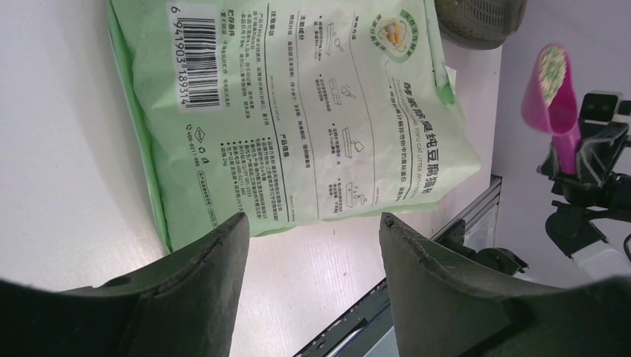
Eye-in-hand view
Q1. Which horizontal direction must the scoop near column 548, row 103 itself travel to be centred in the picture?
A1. left

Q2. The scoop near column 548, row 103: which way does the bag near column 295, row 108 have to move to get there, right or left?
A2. right

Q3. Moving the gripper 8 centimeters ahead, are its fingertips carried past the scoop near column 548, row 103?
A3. no

